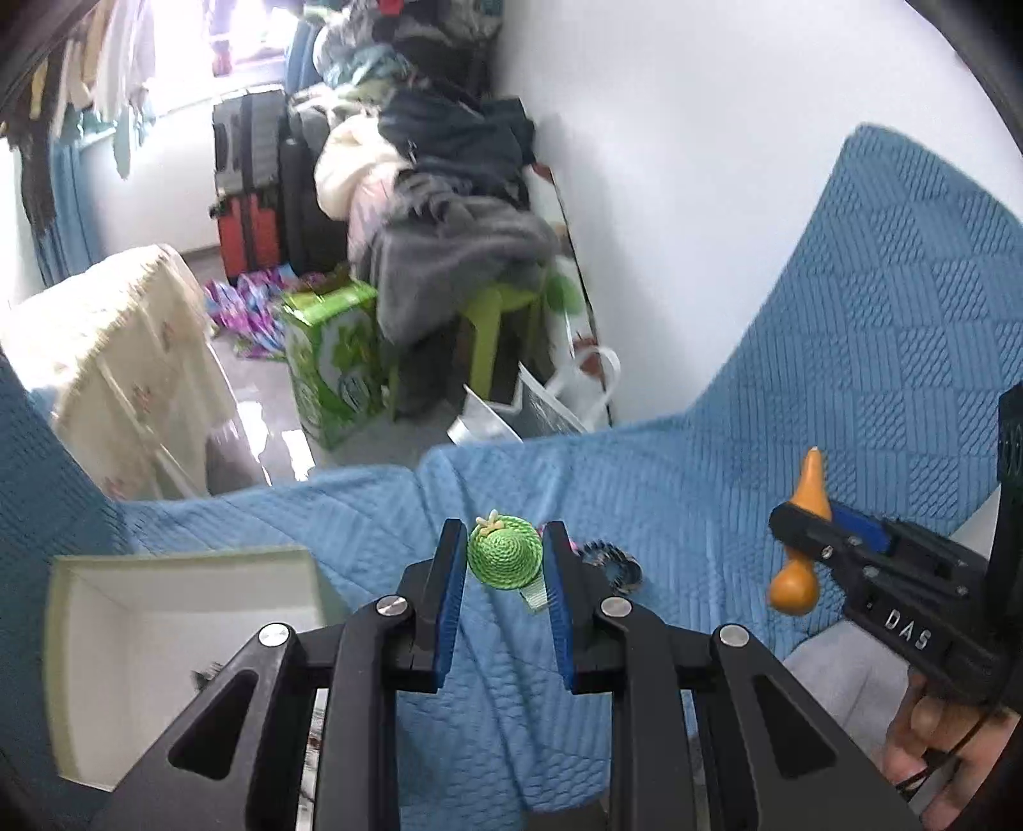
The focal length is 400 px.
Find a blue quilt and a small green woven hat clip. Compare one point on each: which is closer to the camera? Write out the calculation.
Blue quilt: pixel (704, 486), depth ≈ 45.6 cm
Small green woven hat clip: pixel (504, 558), depth ≈ 12.2 cm
Comparison: 12.2 < 45.6
Answer: small green woven hat clip
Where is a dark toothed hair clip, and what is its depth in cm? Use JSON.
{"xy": [614, 563], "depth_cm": 34.0}
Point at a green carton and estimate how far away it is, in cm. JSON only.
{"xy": [333, 358], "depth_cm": 74.9}
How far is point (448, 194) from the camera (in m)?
0.631
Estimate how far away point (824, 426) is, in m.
0.324
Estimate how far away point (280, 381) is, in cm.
101.7
